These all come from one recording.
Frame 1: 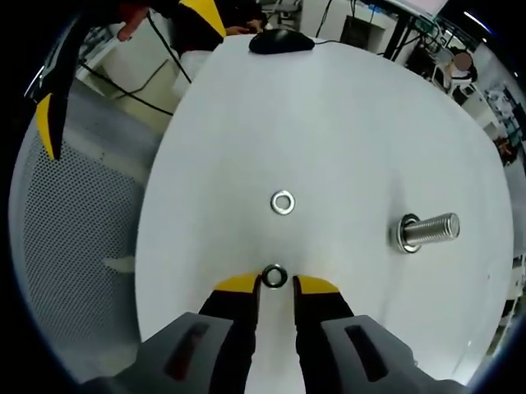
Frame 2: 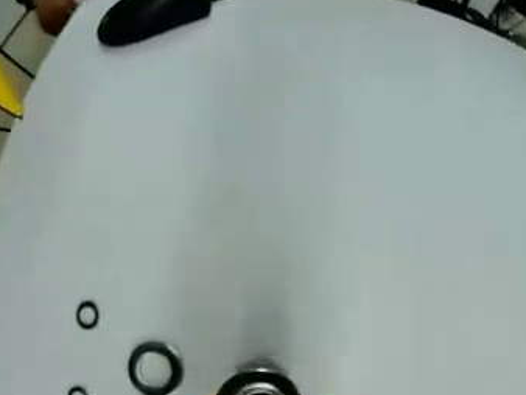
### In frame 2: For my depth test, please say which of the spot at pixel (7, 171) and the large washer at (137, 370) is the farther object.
That's the spot at pixel (7, 171).

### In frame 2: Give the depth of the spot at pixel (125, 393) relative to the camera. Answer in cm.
Roughly 16.4 cm from the viewpoint.

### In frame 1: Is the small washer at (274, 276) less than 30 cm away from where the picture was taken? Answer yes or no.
Yes

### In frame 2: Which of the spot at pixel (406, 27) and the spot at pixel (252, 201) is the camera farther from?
It would be the spot at pixel (406, 27).

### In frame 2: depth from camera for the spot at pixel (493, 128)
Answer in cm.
Depth: 24.5 cm.

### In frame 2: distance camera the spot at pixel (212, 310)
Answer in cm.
Its depth is about 18.5 cm.

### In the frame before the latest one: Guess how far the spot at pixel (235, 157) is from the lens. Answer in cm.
The depth is 15.1 cm.

